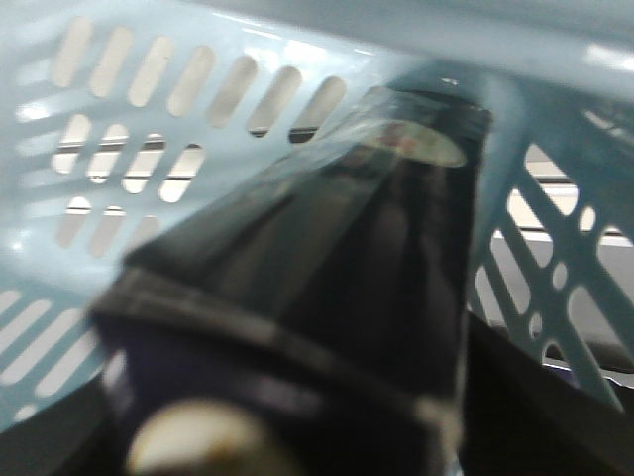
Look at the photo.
Input: Sideways distance, fingertips to the basket (inches)? Format: JSON Use signs: + is right.
Output: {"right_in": -3.0}
Input: Going 7.2 inches along the direction the fingers point: short of the basket still? Format: JSON
Output: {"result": false}
